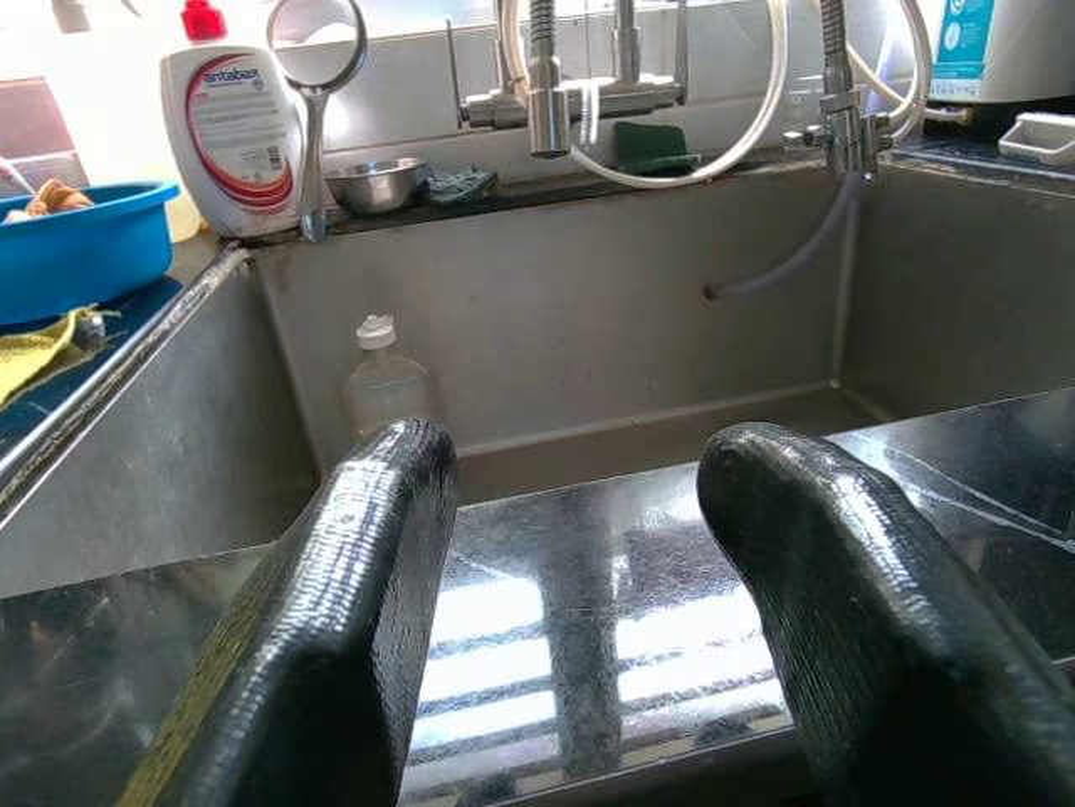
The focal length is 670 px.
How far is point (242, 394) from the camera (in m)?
0.45
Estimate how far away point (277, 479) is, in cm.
48.5
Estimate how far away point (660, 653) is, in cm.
12.4
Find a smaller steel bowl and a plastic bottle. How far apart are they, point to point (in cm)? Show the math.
Smaller steel bowl: at (367, 189), depth ≈ 52.5 cm
Plastic bottle: at (390, 387), depth ≈ 52.4 cm
Offset in the image plane ≈ 15.7 cm
Depth offset = 52.5 − 52.4 = 0.1 cm
Total distance = √(offset in the image plane² + depth offset²) = √(15.7² + 0.1²) = 15.7 cm
